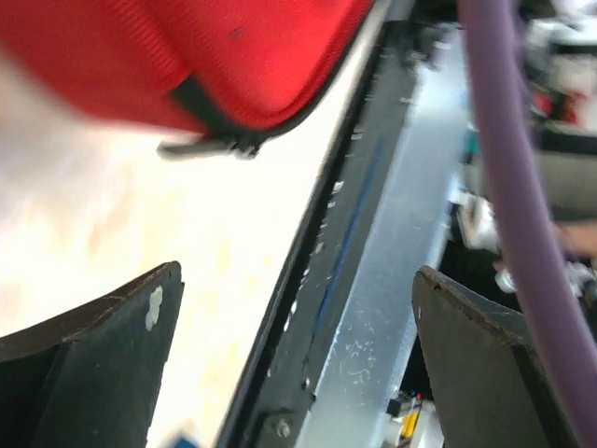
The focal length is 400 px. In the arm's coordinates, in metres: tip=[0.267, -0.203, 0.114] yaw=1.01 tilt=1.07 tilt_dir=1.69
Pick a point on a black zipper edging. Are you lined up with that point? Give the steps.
Black zipper edging: pixel (243, 139)
Spot straight below the gripper: (126, 227)
Offset right in the image ≈ -0.013 m (measured parallel to the ground, though from here the point appears right of the landing spot)
Offset up in the image ≈ 0.050 m
Image right, in the arm's axes = (cos(yaw), sin(yaw)) = (cos(1.01), sin(1.01)) = (0.532, 0.847)
Image up, in the arm's axes = (-sin(yaw), cos(yaw)) = (-0.847, 0.532)
Move = offset right × image right + offset up × image up = -0.013 × (0.532, 0.847) + 0.050 × (-0.847, 0.532) = (-0.049, 0.016) m
New position = tip + move = (0.267, -0.203) + (-0.049, 0.016) = (0.218, -0.187) m
Distance to move = √((-0.049)² + 0.016²) = 0.052 m
Lined up (within 0.02 m)? 0.052 ≥ 0.02, so no
